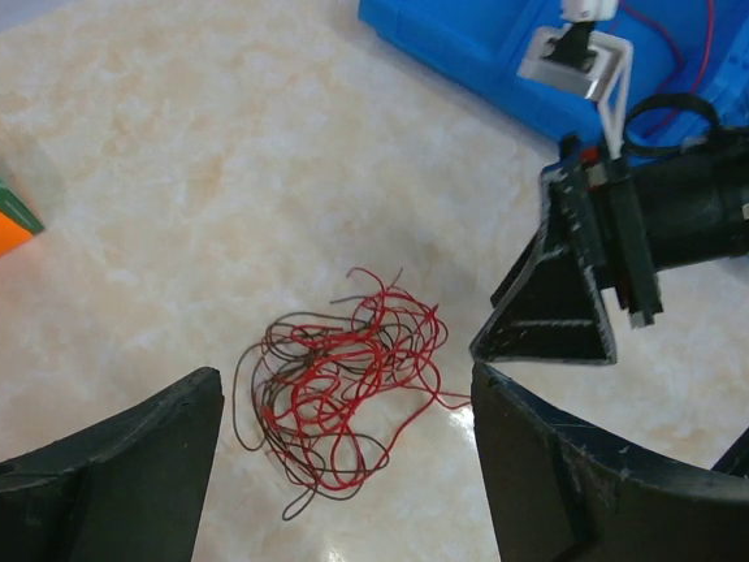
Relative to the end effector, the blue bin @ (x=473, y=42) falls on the right.
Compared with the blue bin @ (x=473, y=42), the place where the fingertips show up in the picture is lower.
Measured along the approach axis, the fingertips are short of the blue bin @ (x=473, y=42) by 39.0 cm.
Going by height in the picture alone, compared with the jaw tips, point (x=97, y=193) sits higher.
